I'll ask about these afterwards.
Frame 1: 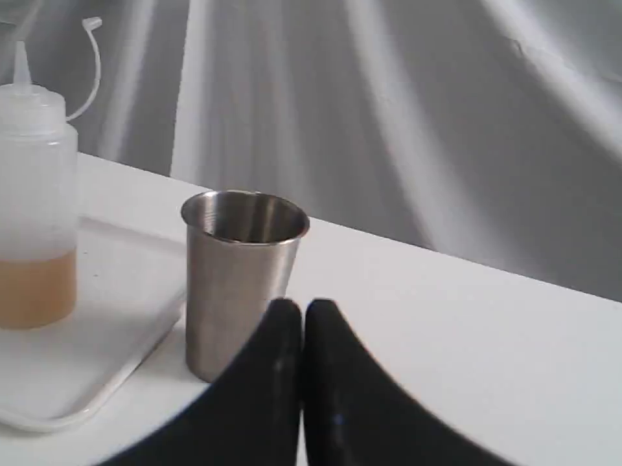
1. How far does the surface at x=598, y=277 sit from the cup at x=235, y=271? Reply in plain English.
roughly 62.9 centimetres
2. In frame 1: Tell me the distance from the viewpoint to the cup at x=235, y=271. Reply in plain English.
Roughly 33.8 centimetres.
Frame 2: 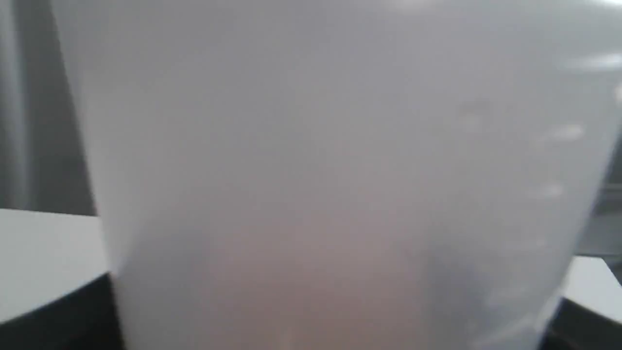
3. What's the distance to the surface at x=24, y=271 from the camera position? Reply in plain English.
About 50.0 centimetres.
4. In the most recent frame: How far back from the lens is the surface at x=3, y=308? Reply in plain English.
It's about 45.6 centimetres away.
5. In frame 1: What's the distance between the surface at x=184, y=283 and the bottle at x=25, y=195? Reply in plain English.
About 16.8 centimetres apart.
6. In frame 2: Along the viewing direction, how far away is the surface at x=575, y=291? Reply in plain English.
About 56.1 centimetres from the camera.
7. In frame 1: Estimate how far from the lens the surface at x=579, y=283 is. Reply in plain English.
About 80.3 centimetres.
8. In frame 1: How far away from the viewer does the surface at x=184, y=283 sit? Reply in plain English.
The surface at x=184, y=283 sits about 49.6 centimetres away.
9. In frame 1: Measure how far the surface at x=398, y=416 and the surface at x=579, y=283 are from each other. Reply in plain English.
Looks like 81.2 centimetres.
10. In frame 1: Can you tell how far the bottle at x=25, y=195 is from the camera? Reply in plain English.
Roughly 35.8 centimetres.
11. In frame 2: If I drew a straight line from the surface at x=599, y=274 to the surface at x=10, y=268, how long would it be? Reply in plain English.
It comes to 75.0 centimetres.
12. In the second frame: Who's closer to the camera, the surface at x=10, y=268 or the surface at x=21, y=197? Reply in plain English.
The nearer one is the surface at x=10, y=268.
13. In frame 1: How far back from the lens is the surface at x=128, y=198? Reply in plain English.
The depth is 62.8 centimetres.
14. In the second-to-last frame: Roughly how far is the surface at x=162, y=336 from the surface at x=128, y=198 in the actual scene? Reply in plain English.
Just about 25.2 centimetres.
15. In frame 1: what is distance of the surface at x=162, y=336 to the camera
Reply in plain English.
About 42.3 centimetres from the camera.
